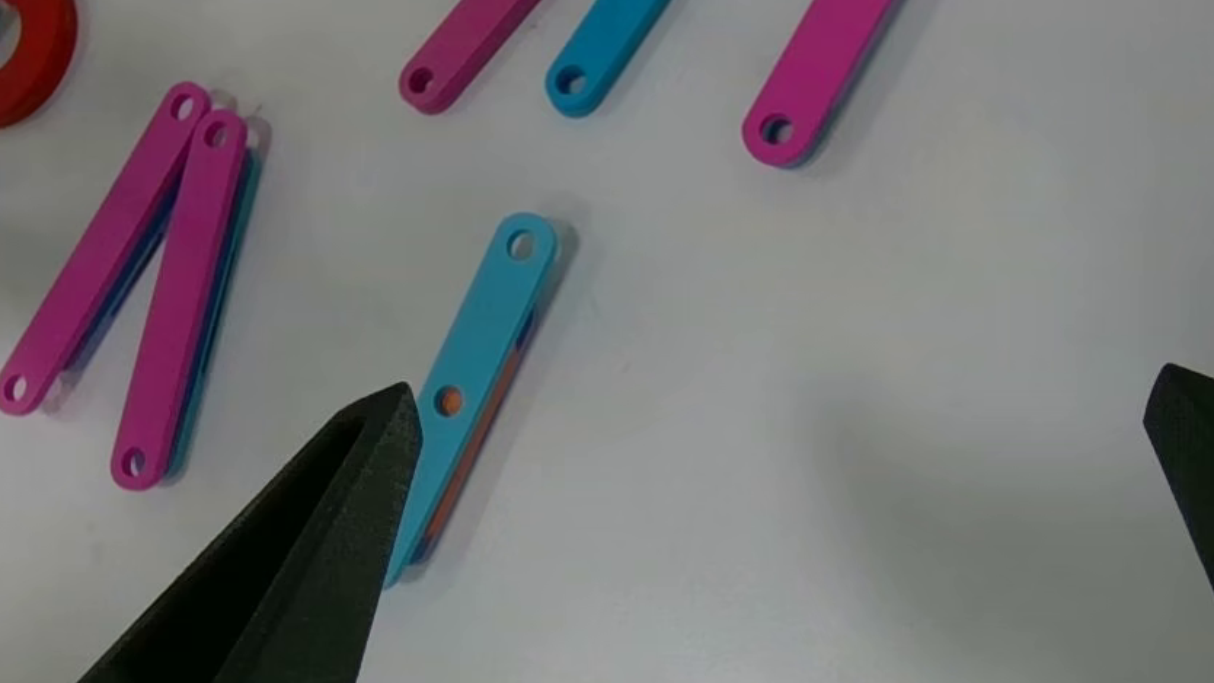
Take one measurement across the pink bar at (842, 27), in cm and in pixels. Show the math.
Actual span ≈ 2.1 cm
Edges: (808, 8), (872, 44)
Apparent span = sqrt((872 - 808)^2 + (44 - 8)^2) = 73 px
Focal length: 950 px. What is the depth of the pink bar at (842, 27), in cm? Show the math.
Distance from the camera = focal length * actual span / apparent span = 950 * 2.1 / 73 = 27.3 cm
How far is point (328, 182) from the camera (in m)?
0.314
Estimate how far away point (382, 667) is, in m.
0.278
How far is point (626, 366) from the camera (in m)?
0.274
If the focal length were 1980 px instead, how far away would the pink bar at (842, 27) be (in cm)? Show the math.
Distance from the camera = focal length * actual span / apparent span = 1980 * 2.1 / 73 = 57.0 cm
